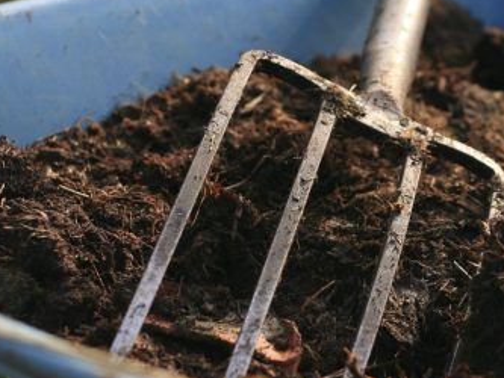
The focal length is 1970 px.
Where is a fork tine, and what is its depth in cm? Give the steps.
Position in the image: (183, 206)
Edges: (117, 354), (250, 52)
Span in the image = sqrt((250 - 117)**2 + (354 - 52)**2) = 330 px
Physical span ~ 25.7 cm
Depth = focal length * physical span / span in the image = 1970 * 25.7 / 330 = 153.4 cm
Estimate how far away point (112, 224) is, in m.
1.61
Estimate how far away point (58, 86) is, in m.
1.79
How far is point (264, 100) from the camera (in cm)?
186.0
